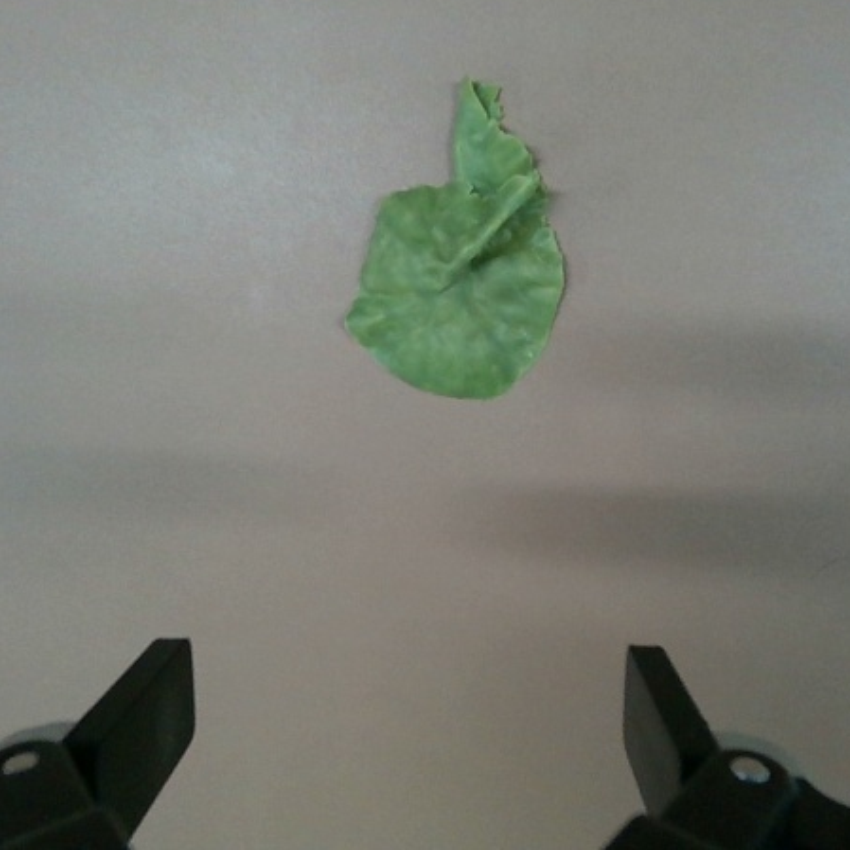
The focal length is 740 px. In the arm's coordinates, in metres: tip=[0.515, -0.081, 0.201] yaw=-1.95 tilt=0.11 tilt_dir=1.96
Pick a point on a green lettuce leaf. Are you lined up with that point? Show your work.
Green lettuce leaf: pixel (457, 305)
Going straight down, the gripper lands at: (469, 459)
Gap right in the picture ≈ -0.003 m
Gap up in the picture ≈ 0.076 m
Picture right, in the arm's axes = (cos(yaw), sin(yaw)) = (cos(-1.95), sin(-1.95)) = (-0.370, -0.929)
Picture up, in the arm's axes = (-sin(yaw), cos(yaw)) = (0.929, -0.370)
Move = gap right × picture right + gap up × picture up = -0.003 × (-0.370, -0.929) + 0.076 × (0.929, -0.370) = (0.072, -0.025) m
Goal = tip + move = (0.515, -0.081) + (0.072, -0.025) = (0.587, -0.106) m
Length of the move = √(0.072² + (-0.025)²) = 0.076 m
Lined up (within 0.02 m)? 0.076 ≥ 0.02, so no
